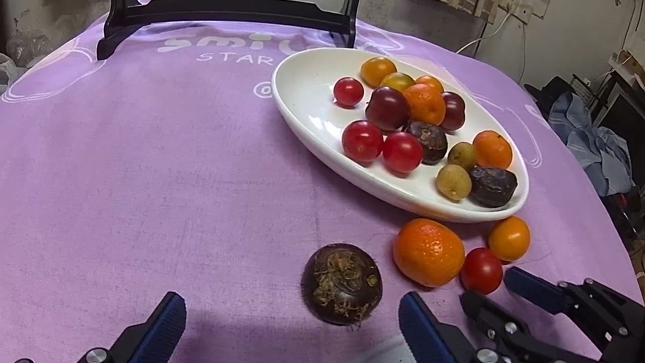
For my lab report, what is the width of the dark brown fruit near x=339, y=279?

I'd estimate 0.041 m.

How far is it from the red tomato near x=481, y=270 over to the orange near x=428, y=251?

Just about 0.050 m.

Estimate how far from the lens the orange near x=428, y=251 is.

0.145 m, roughly.

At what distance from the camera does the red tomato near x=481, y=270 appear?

I'd estimate 0.156 m.

